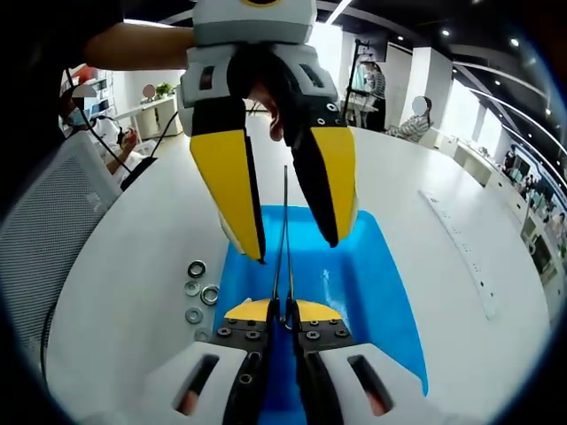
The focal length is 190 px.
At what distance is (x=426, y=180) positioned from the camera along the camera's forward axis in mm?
368

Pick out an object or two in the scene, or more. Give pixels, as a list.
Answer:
- tweezers [282,245]

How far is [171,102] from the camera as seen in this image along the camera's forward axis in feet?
7.529

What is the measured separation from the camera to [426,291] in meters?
0.152

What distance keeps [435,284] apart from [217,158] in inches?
9.71

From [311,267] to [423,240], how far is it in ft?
0.579

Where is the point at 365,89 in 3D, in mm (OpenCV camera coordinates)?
(777, -1224, 1382)

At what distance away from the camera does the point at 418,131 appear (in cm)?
146.0

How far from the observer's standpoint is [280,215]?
15.9cm

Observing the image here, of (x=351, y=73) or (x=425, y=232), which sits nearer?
(x=425, y=232)

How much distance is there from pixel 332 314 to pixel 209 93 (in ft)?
0.407

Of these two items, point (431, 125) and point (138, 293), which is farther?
point (431, 125)

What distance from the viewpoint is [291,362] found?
0.106 m

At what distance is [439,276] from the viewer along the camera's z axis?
0.166m

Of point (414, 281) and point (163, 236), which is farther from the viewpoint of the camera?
point (163, 236)

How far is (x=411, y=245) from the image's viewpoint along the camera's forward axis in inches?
8.03

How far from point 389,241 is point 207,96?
0.768 ft

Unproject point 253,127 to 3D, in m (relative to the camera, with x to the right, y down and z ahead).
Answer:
(-0.095, -0.274, 0.523)
